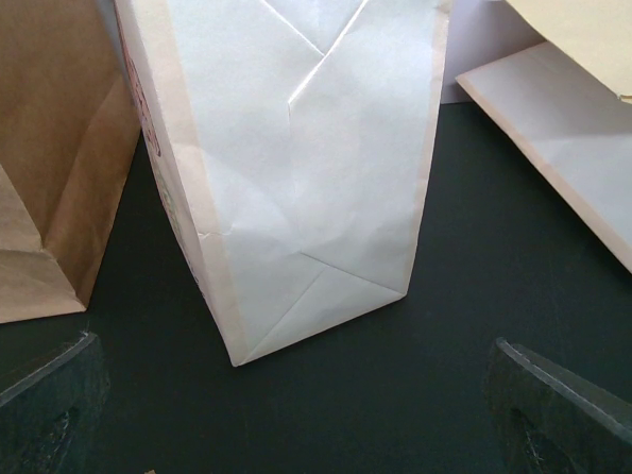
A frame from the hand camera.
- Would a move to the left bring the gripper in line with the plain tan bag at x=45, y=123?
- Yep
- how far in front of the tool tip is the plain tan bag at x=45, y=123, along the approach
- 17.5 cm
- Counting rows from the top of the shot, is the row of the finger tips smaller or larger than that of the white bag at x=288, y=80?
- Larger
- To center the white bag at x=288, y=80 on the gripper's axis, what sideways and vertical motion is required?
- 0.3 cm left, then 5.3 cm up
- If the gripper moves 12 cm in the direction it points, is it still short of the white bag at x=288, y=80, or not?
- Nope
